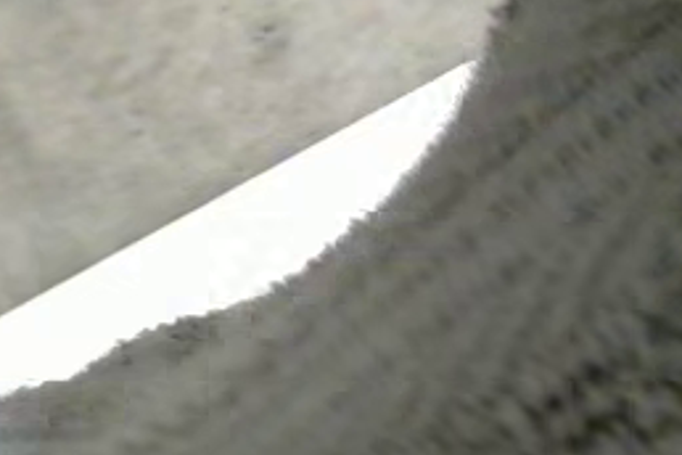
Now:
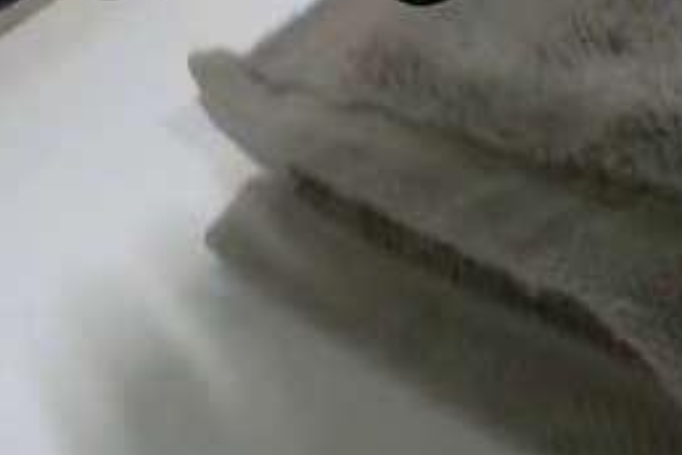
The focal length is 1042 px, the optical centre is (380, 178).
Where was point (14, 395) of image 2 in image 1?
out of view
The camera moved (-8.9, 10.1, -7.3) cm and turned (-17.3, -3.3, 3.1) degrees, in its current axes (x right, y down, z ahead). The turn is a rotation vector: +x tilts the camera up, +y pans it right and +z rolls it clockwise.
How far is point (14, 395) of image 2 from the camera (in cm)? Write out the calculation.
Match in image 1: out of view, so can't triangulate
Depth by eye ~ 30.8 cm
